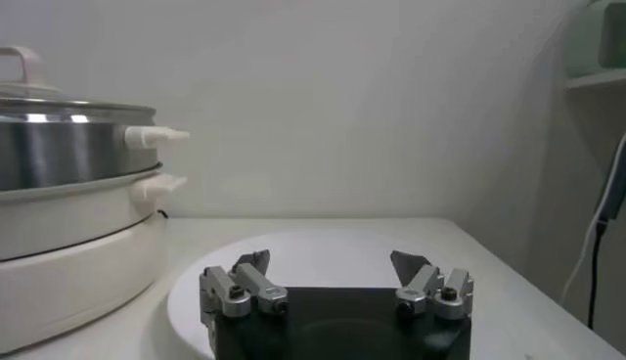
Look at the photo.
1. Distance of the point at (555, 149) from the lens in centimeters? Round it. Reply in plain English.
Its depth is about 70 cm.
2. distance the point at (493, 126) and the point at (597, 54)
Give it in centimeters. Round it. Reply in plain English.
Roughly 22 cm in a straight line.
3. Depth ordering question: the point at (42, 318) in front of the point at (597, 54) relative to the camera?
yes
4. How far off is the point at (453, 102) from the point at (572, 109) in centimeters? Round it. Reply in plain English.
It comes to 26 cm.
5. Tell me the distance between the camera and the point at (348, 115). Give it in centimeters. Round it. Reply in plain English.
The camera is 67 cm from the point at (348, 115).
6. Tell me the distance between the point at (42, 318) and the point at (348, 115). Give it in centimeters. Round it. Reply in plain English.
Best guess: 56 cm.
